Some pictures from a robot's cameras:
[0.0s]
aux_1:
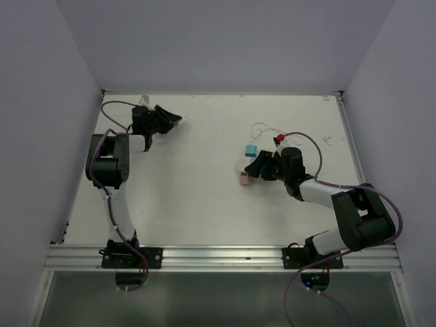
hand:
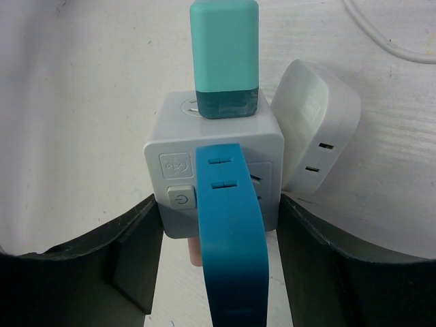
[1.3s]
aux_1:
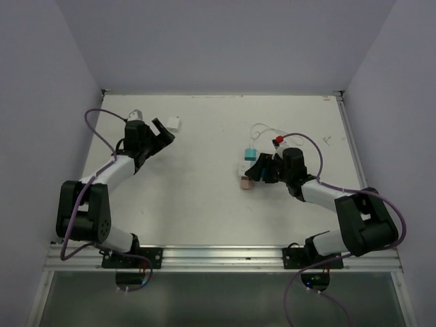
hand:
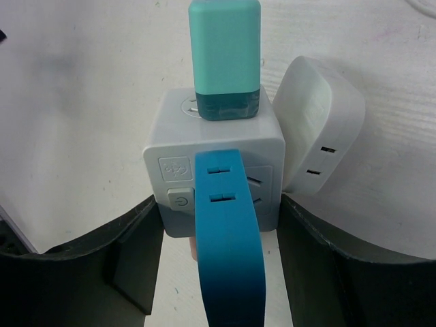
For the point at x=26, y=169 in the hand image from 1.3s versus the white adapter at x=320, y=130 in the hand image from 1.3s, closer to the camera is the white adapter at x=320, y=130 in the hand image from 1.3s.
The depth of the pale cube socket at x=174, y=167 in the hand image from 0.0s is 11.5 cm.
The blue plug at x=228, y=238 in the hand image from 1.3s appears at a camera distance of 8.0 cm.
